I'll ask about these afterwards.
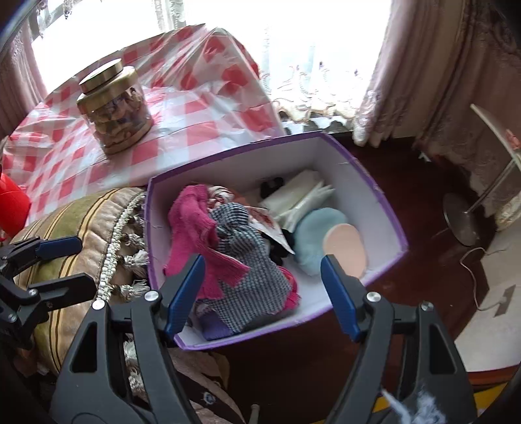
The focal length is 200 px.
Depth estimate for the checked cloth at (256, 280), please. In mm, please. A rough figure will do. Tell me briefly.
Approximately 233 mm.

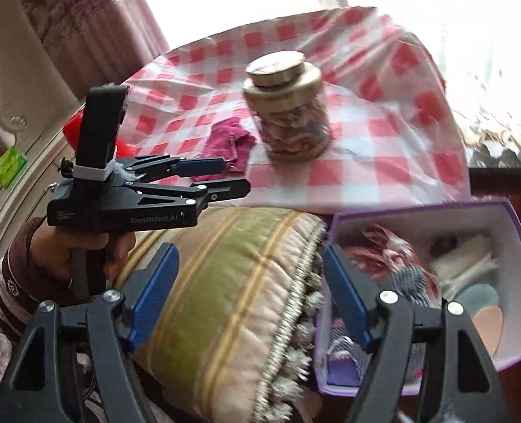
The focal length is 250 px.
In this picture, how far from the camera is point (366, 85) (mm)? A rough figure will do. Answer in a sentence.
I'd estimate 423 mm.

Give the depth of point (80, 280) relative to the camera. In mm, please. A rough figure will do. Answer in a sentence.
That's 179 mm.

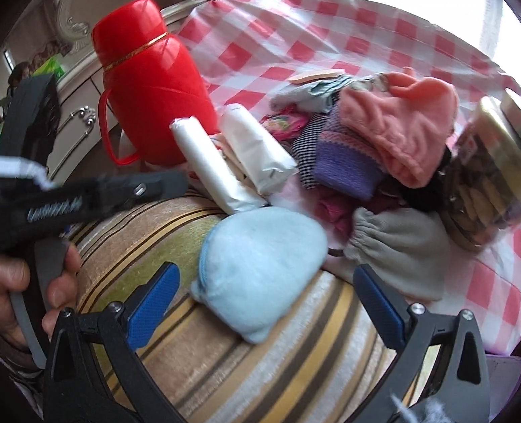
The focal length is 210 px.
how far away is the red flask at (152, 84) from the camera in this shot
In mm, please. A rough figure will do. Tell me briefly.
Approximately 164 mm.

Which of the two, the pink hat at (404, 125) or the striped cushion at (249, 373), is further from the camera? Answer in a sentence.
My answer is the pink hat.

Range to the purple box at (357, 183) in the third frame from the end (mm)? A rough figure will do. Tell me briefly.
308 mm or so.

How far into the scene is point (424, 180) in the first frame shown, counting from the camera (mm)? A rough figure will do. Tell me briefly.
Maybe 1130 mm.

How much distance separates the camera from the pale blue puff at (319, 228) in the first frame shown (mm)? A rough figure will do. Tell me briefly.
Roughly 324 mm.

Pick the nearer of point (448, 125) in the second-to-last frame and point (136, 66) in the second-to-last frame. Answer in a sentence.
It's point (448, 125) in the second-to-last frame.

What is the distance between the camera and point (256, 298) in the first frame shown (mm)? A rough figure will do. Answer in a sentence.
That's 234 mm.

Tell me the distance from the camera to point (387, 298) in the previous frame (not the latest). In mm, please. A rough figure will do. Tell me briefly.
Somewhere near 78 mm.

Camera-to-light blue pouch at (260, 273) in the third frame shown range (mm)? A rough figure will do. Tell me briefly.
Roughly 127 mm.

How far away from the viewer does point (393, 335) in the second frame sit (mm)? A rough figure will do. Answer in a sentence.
It's about 62 mm away.

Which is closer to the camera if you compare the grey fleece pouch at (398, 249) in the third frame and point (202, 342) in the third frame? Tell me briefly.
Looks like point (202, 342) in the third frame.

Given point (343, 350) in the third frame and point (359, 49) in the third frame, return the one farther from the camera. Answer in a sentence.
I think point (359, 49) in the third frame.

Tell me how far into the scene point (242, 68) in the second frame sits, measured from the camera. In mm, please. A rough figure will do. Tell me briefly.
671 mm.

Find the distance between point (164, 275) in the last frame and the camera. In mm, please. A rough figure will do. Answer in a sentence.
That's 95 mm.

